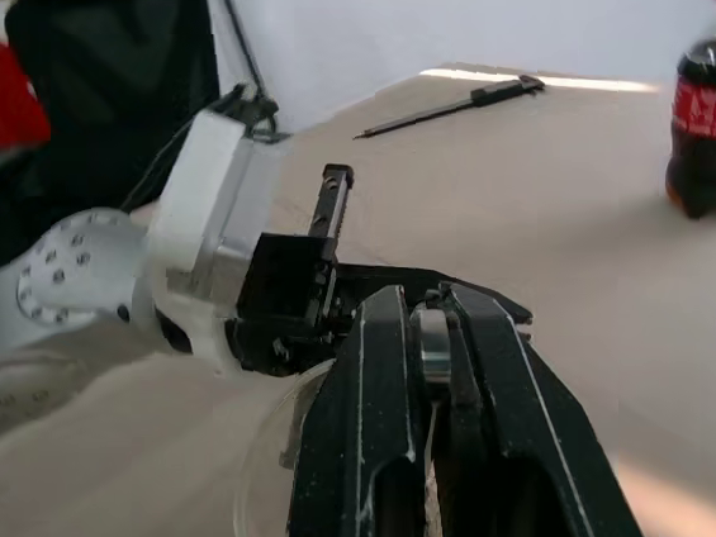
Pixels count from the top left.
1. How far off is the point at <251, 356> from the point at <539, 370> (cm)?
14.5 cm.
2. At what distance from the camera does the point at <84, 252> appear (cm)?
20.9 cm.
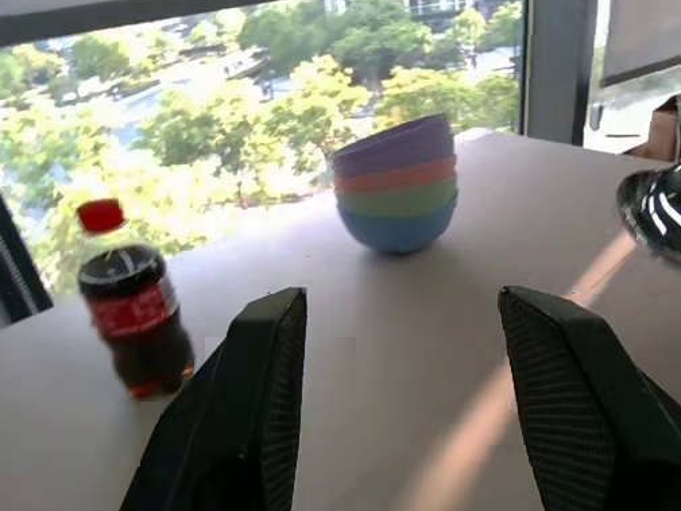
3. How far off is the point at <150, 344> from the point at <517, 20> (cm)?
140.9 cm.
4. At what distance from the camera does the point at <150, 344> appear (cm)?
33.3 cm.
